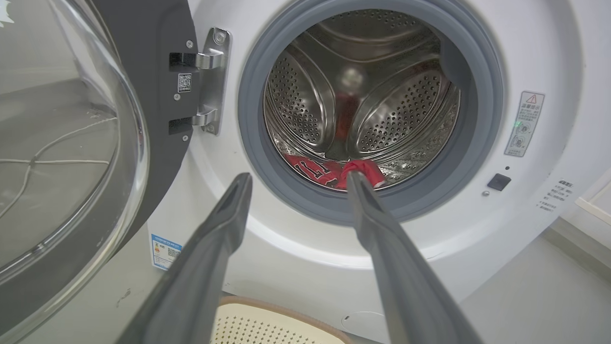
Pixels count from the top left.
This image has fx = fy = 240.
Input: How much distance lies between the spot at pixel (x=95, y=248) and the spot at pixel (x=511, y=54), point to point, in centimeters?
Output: 44.9 centimeters
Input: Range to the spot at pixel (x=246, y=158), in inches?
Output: 14.9 inches
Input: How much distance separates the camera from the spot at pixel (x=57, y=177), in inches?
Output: 8.5 inches
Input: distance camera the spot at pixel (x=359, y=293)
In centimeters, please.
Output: 47.2 centimeters
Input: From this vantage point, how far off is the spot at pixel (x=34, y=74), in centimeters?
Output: 16.1 centimeters
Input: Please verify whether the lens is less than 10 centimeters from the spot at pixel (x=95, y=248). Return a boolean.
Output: False
